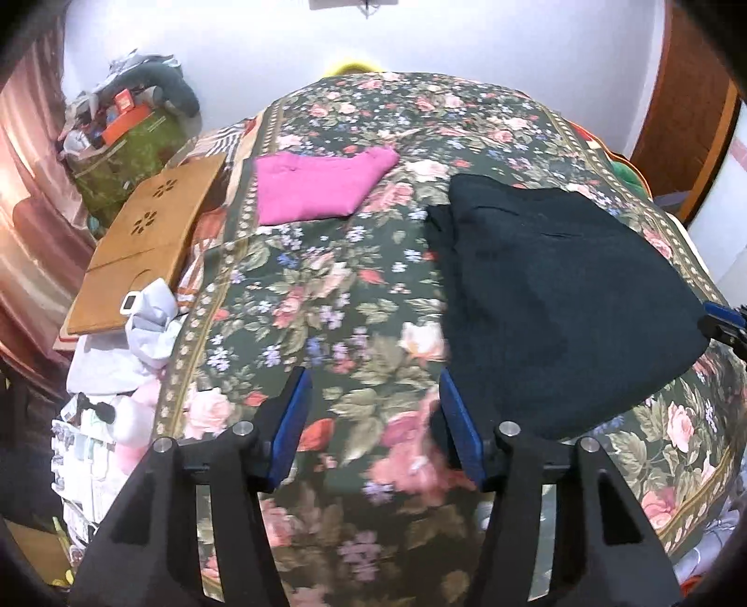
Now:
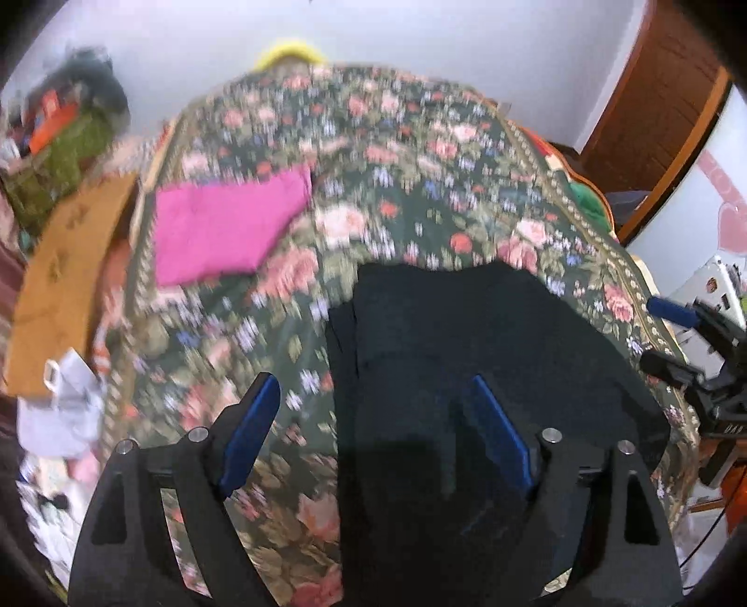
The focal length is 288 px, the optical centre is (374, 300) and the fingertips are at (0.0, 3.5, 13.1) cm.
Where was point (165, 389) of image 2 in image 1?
[260, 296]
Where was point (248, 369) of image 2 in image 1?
[358, 253]
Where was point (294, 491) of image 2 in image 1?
[399, 323]
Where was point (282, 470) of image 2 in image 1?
[389, 308]
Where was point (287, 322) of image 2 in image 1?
[390, 222]
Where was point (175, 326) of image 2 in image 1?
[276, 246]
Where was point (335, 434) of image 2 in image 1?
[437, 283]
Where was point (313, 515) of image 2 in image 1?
[416, 340]
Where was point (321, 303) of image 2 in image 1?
[418, 211]
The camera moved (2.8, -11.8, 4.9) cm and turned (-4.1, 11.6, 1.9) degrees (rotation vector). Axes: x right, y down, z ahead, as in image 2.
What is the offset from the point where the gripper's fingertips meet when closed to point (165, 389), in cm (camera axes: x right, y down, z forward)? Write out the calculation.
In image 1: (260, 296)
Lens distortion: too large to triangulate
Estimated depth ~ 23.7 cm
Right of the camera ~ -22.5 cm
Down from the camera ~ 9.5 cm
From the fingertips = (right, down, depth) - fingertips = (-22.5, 9.5, 23.7) - (0.0, 3.5, 13.1) = (-22.5, 6.0, 10.6) cm
Would closing now pinch that exact spot? no
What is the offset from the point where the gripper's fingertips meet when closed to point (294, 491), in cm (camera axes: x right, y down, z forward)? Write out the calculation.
In image 1: (399, 323)
Lens distortion: too large to triangulate
Estimated depth ~ 14.6 cm
Right of the camera ~ -5.1 cm
Down from the camera ~ 12.0 cm
From the fingertips = (right, down, depth) - fingertips = (-5.1, 12.0, 14.6) - (0.0, 3.5, 13.1) = (-5.1, 8.5, 1.5) cm
Would closing now pinch that exact spot? no
